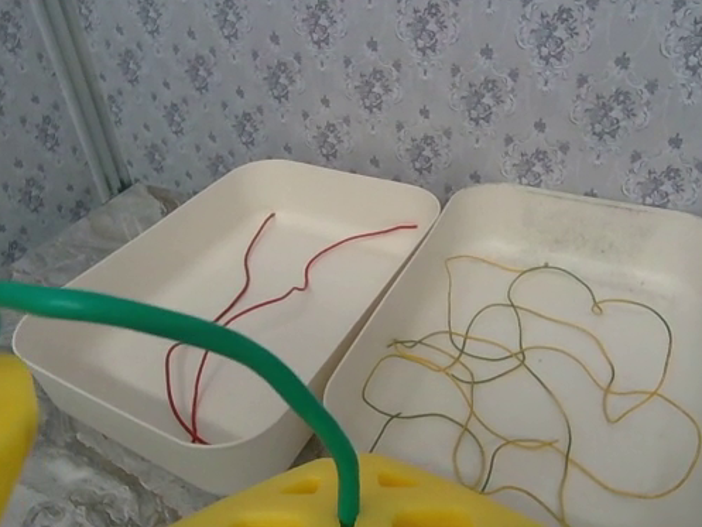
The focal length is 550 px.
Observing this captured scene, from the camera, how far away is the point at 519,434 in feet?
1.365

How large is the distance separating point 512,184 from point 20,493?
51.8 cm

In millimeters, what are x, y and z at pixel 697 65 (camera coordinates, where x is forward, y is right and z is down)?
(453, 281, -160)

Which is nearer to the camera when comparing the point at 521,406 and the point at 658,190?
the point at 521,406

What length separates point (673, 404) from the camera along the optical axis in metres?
0.426

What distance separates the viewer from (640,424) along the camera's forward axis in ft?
1.364

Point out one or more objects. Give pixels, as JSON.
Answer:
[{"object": "green cable", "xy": [168, 324]}]

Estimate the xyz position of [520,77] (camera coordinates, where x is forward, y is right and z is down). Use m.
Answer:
(0.516, 0.157, -0.173)

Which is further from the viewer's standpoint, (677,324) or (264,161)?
(264,161)

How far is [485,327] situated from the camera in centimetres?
51.2

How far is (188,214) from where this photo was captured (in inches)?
22.97

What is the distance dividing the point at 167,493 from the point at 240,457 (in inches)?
3.68

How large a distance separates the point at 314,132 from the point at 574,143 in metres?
0.285

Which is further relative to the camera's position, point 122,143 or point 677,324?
point 122,143

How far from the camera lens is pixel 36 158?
2.389 ft

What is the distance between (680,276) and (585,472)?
0.247 metres

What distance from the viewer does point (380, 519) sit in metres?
0.069

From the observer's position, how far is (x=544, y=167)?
1.820 feet
